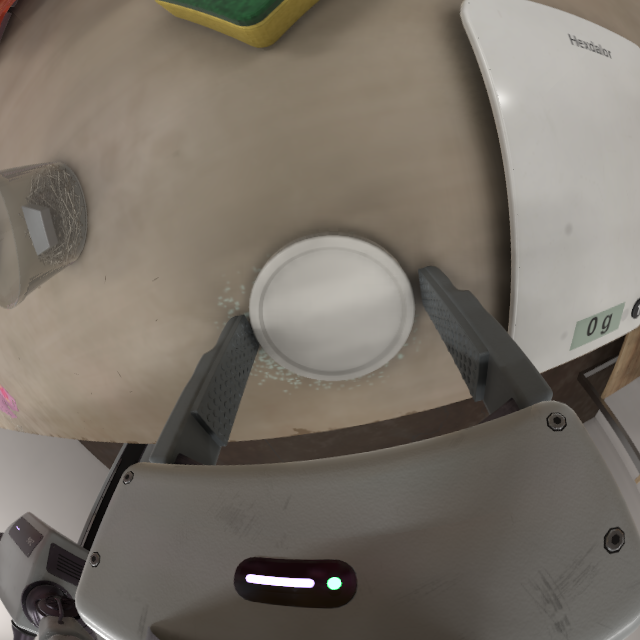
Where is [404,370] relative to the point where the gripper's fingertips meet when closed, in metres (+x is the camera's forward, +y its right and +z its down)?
(0.019, 0.045, 0.038)

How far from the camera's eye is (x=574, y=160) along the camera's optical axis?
7.7 centimetres

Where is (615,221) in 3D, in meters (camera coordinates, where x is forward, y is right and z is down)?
(0.087, 0.170, -0.057)

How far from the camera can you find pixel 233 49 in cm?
7.7

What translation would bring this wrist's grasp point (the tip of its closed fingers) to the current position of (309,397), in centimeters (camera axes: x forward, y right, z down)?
(3.3, -1.4, 5.8)

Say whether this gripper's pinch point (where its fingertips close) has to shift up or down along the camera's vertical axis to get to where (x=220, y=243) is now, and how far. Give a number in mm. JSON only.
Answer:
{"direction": "up", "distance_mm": 31}

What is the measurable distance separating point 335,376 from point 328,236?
8.0cm

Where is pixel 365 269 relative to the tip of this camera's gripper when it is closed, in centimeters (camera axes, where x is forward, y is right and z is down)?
(-2.1, 1.4, -1.7)

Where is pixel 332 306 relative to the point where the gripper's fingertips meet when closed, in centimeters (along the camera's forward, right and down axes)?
(-1.0, -0.1, 0.0)

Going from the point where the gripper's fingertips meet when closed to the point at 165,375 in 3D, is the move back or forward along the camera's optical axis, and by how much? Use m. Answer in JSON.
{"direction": "forward", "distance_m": 0.030}

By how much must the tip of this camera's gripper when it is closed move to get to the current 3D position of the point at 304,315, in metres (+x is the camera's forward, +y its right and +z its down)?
(-0.007, -0.015, 0.004)

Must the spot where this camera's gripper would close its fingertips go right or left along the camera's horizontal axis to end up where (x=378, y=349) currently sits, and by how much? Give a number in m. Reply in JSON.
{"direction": "right", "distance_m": 0.025}

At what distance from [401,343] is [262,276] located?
0.08 metres

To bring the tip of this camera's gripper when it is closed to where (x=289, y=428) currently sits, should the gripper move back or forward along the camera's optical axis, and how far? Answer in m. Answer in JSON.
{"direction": "forward", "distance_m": 0.052}

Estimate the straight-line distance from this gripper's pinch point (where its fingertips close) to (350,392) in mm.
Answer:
63

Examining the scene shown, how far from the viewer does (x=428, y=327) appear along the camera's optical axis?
148 mm

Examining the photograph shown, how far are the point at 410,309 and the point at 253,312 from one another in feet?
0.26

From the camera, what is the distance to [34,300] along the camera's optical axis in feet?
0.48

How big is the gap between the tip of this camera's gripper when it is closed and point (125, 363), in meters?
0.16

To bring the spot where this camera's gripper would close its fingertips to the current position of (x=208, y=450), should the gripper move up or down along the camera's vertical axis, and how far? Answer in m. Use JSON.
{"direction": "down", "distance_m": 0.056}
